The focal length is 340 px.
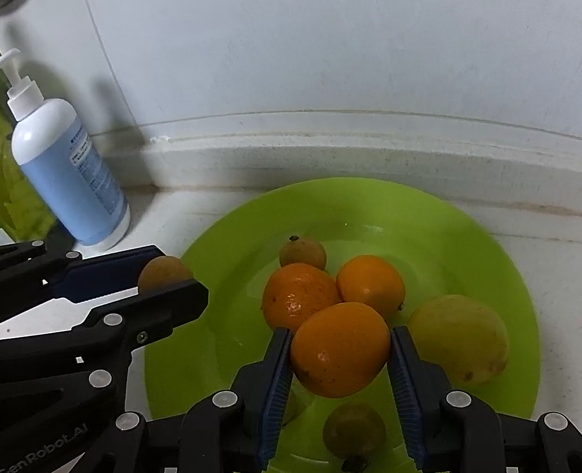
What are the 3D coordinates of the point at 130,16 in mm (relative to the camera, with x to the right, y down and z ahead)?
(-121, -155, 182)

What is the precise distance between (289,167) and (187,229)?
9.5cm

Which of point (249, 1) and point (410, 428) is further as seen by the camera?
point (249, 1)

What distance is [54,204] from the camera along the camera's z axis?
0.21 m

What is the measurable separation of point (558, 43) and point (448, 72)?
7.6 cm

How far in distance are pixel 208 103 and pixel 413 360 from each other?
0.22 meters

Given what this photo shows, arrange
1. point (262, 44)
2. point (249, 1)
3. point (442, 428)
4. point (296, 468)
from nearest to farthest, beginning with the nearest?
point (442, 428) < point (296, 468) < point (249, 1) < point (262, 44)

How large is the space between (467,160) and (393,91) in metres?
0.07

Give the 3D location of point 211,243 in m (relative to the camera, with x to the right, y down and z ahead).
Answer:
(-0.053, 0.005, 0.219)

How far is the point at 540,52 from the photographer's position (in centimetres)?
13.5

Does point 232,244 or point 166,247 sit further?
point 166,247

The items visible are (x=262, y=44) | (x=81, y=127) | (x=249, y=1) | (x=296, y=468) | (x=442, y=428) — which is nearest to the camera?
(x=442, y=428)

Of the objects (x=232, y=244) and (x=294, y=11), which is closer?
(x=294, y=11)

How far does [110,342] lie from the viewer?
0.09 m

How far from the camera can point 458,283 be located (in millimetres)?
176

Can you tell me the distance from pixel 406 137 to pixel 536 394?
0.18 m

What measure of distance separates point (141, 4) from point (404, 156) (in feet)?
0.71

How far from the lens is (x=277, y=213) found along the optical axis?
227 millimetres

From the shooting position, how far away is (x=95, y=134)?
0.933 ft

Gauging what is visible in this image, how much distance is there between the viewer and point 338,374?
96 mm

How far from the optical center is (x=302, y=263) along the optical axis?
0.568 ft

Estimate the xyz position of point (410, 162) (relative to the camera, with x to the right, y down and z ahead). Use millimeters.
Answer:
(81, -51, 215)

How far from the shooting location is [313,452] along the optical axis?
0.457 ft
